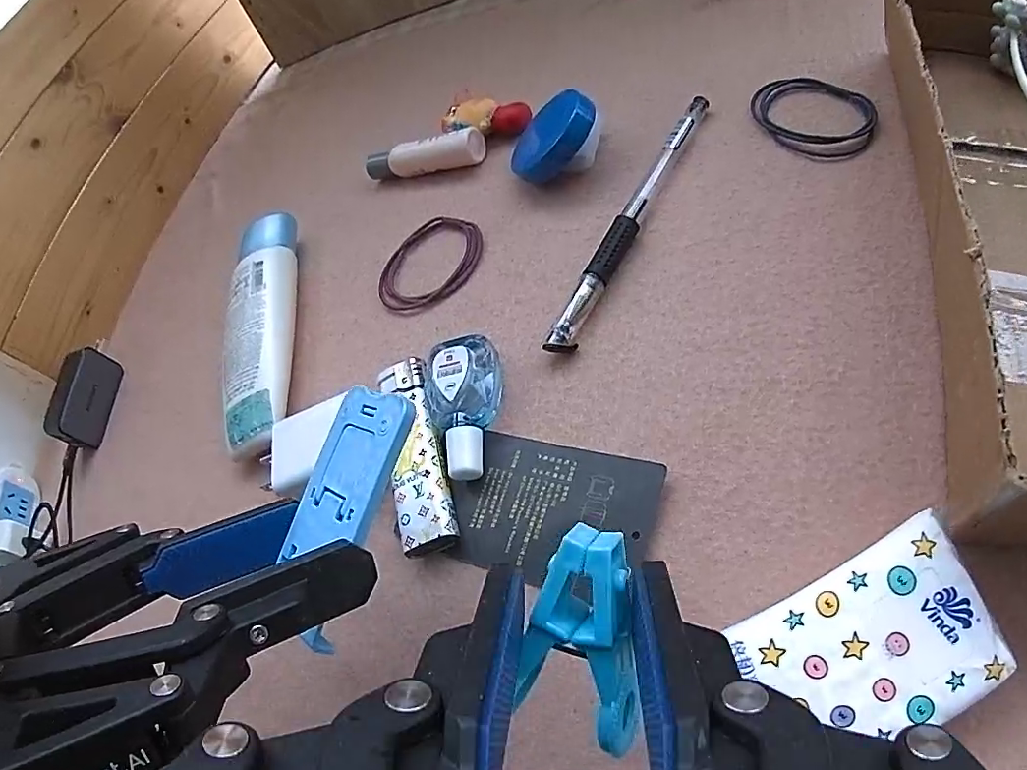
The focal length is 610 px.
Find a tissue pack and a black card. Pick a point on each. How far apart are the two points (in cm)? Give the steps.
Tissue pack: at (877, 645), depth ≈ 13.4 cm
Black card: at (562, 503), depth ≈ 20.9 cm
Gap across the image ≈ 8.6 cm
Depth gap = 20.9 - 13.4 = 7.5 cm
Straight-line distance = √(gap across the image² + depth gap²) = √(8.6² + 7.5²) = 11.4 cm
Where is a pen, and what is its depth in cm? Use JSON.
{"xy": [630, 223], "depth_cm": 23.6}
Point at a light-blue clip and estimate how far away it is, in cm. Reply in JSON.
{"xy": [588, 632], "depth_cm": 11.2}
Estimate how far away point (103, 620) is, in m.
0.14
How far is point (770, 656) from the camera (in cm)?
14.3
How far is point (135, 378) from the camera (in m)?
0.35
